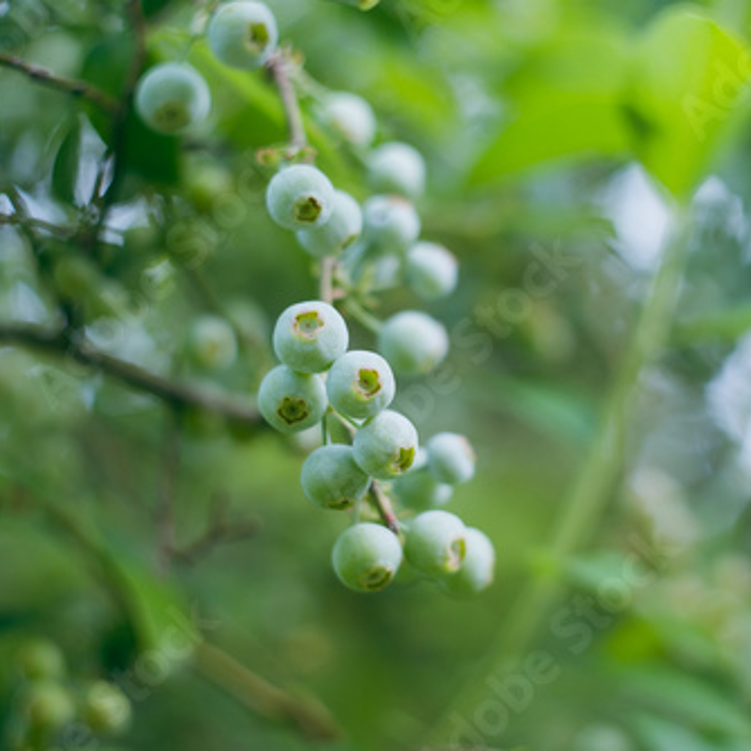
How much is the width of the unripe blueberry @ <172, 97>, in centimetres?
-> 1.0 cm
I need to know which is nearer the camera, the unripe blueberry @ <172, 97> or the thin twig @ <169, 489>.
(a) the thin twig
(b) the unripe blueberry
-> (b) the unripe blueberry
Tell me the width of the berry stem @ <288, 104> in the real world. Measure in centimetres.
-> 0.2 cm
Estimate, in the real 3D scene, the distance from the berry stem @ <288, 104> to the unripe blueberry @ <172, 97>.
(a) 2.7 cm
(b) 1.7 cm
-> (b) 1.7 cm
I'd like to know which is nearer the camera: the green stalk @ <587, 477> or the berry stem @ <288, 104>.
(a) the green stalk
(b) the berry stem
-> (b) the berry stem
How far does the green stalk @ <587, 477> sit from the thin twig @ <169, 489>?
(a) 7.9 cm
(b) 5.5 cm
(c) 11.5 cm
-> (a) 7.9 cm
